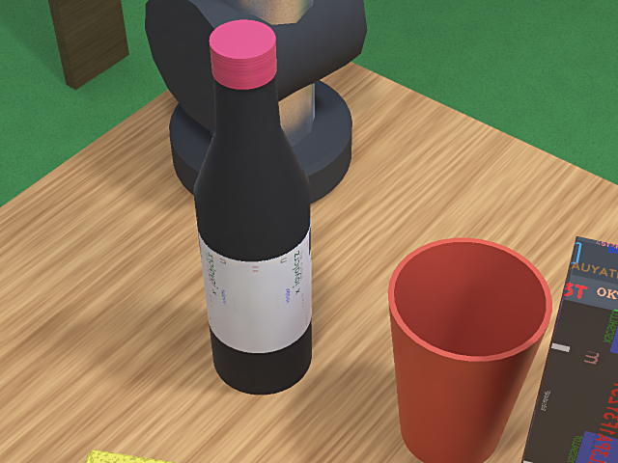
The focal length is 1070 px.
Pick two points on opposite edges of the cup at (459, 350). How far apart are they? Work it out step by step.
Real span ≈ 7.1 cm
Endpoints: (393, 350), (537, 350)
Apparent span = 537 - 393 = 144 px
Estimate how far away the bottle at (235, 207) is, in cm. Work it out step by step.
Real span ≈ 5.8 cm
Endpoints: (195, 209), (309, 205)
Apparent span = sqrt((309 - 195)^2 + (209 - 205)^2) = 114 px
Distance from the camera = focal length * real span / apparent span = 1070 * 5.8 / 114 = 54.4 cm
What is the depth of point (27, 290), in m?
0.687
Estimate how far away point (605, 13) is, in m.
2.526
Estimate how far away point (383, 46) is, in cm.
244.2
